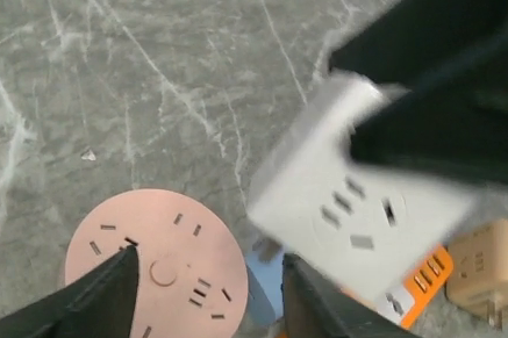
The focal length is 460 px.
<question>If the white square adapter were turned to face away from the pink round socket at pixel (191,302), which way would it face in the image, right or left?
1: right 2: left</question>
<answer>1</answer>
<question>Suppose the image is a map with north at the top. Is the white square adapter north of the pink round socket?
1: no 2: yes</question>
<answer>2</answer>
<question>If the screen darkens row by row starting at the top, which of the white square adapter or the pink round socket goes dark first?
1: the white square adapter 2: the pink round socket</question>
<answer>1</answer>
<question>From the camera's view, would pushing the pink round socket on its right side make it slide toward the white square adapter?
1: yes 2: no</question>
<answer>2</answer>
